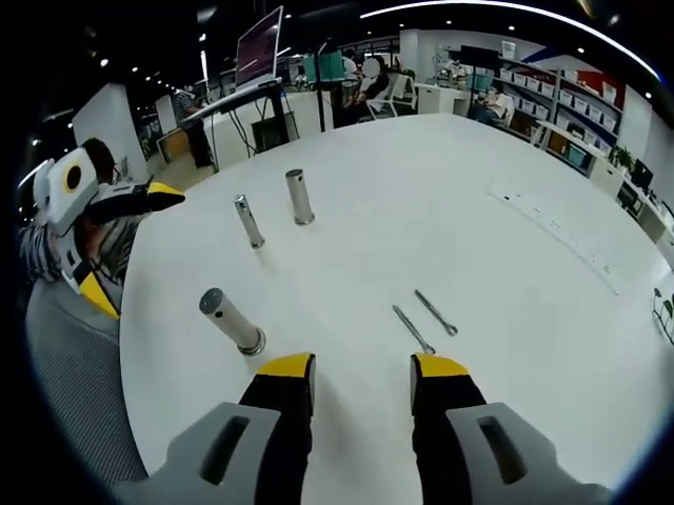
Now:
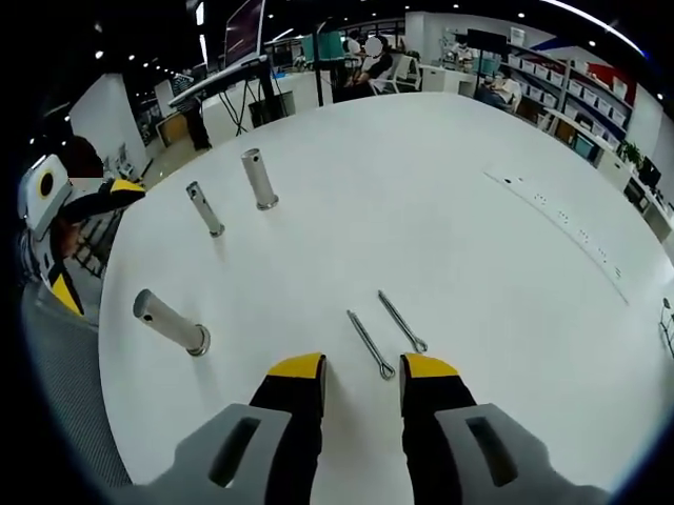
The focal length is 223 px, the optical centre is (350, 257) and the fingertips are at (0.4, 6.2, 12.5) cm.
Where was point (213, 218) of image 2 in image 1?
[256, 230]
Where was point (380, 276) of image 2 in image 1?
[414, 278]
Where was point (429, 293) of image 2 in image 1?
[454, 290]
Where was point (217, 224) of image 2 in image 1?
[258, 236]
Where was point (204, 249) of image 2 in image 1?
[246, 260]
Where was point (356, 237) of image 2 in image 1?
[388, 248]
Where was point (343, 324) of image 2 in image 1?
[390, 317]
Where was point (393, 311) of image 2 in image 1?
[429, 306]
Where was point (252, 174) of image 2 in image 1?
[294, 192]
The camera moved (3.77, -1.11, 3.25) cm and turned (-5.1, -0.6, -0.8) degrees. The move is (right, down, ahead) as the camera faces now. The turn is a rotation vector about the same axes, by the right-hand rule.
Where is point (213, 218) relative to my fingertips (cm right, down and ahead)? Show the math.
Same point in image 1: (256, 230)
Lens distortion: too large to triangulate
Depth by eye ≈ 18.9 cm
Right of the camera ≈ -13.6 cm
Down from the camera ≈ -3.9 cm
From the fingertips = (right, down, depth) - fingertips = (-13.6, -3.9, 18.9) - (0.4, 6.2, 12.5) = (-14.0, -10.1, 6.4) cm
Between the fingers? no
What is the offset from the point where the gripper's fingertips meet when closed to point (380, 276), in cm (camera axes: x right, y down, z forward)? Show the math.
Same point in image 1: (414, 278)
Lens distortion: small
Without the rotation = (414, 278) rotated by (5.1, 0.6, 0.8) degrees = (416, 259)
Disparity in x = 416 - 380 = 36 px
Pixels from centre = 416 - 350 = 66 px
Depth = (focal length × move right - pixels from centre × move ahead) / disparity = (223 × 3.77 - 66 × 3.25) / 36 = (840.71 - 214.5) / 36 = 626.21 / 36 = 17.4 cm
Right of the camera = (x - centre x) × depth / focal length = (380 - 350) × 17.4 / 223 = 2.3 cm
Down from the camera = (y - centre y) × depth / focal length = (276 - 257) × 17.4 / 223 = 1.5 cm
From the fingertips = (right, down, depth) - fingertips = (2.3, 1.5, 17.4) - (0.4, 6.2, 12.5) = (1.9, -4.7, 4.9) cm
Between the fingers? no
